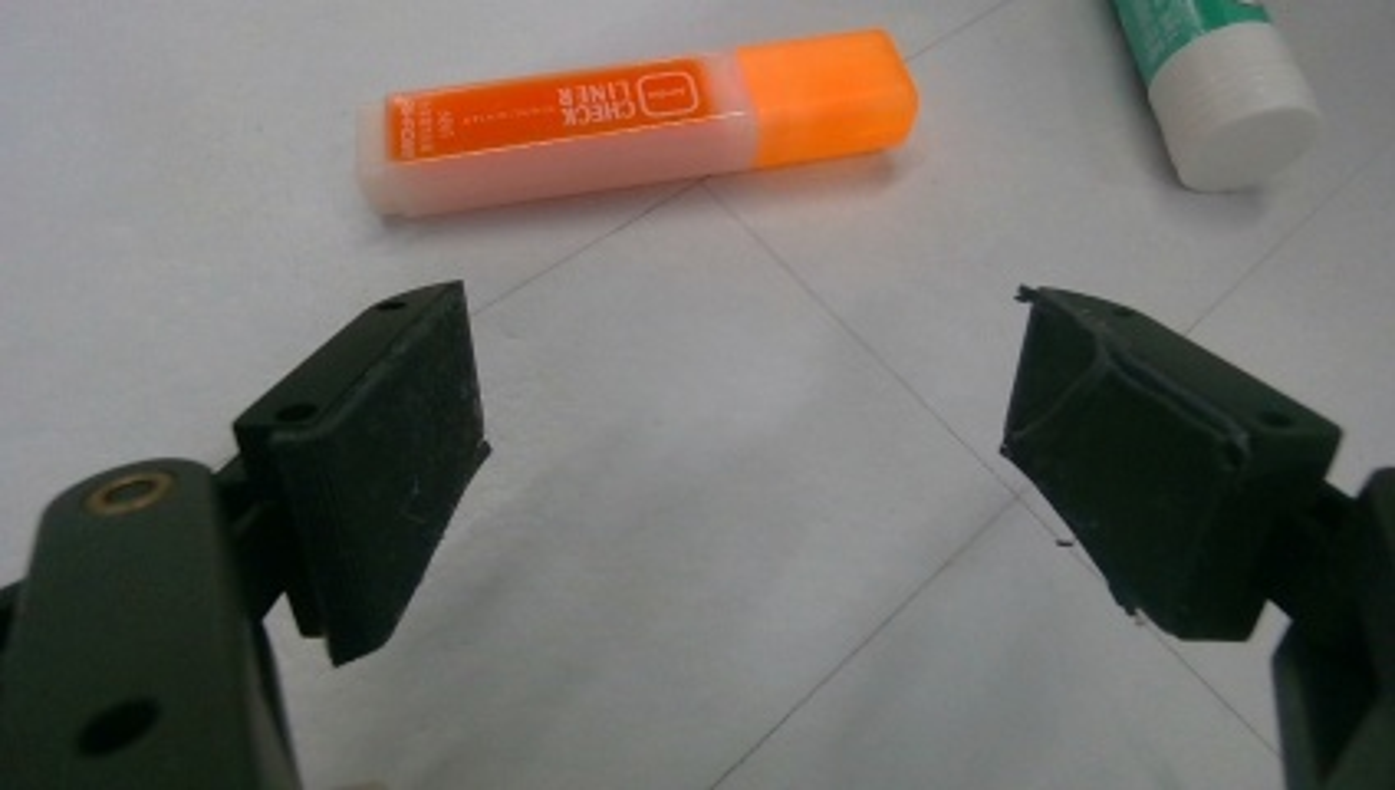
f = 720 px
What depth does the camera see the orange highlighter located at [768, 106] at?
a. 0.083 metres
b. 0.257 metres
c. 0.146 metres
c
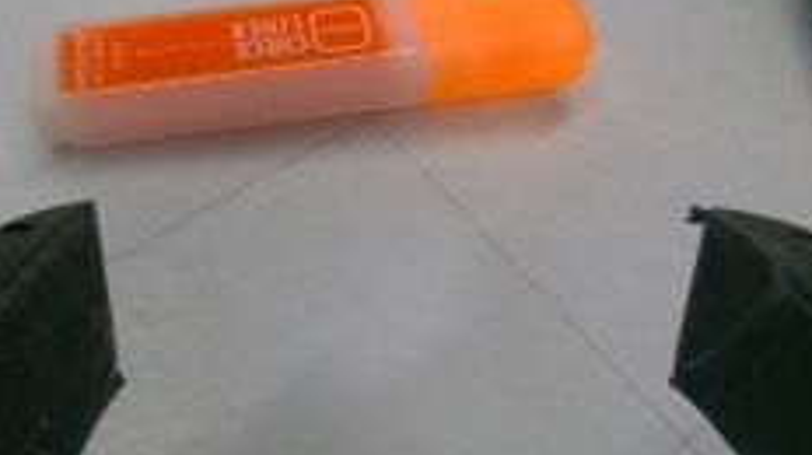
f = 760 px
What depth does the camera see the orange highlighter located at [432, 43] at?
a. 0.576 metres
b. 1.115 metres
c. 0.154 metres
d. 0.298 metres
c
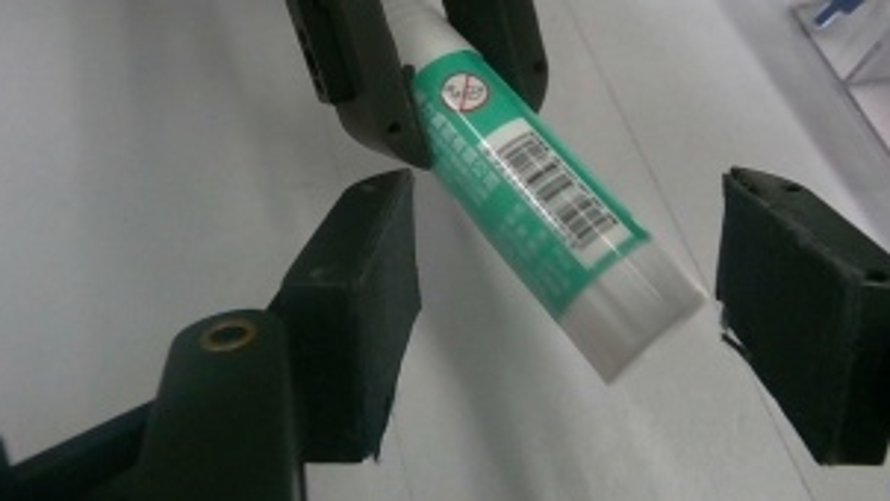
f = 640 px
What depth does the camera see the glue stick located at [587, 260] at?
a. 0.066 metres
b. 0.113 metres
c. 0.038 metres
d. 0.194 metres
b
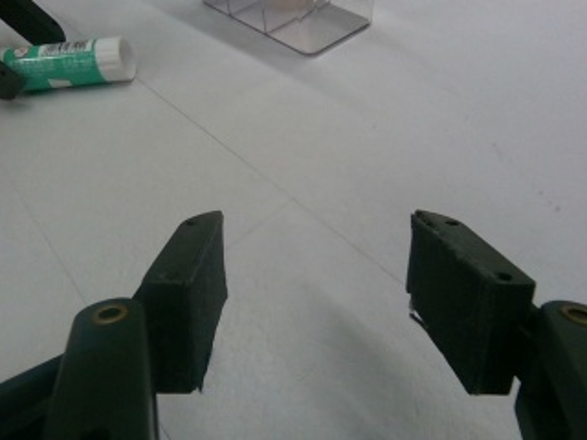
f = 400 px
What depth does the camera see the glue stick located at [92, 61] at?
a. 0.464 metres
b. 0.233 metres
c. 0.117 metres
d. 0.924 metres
b
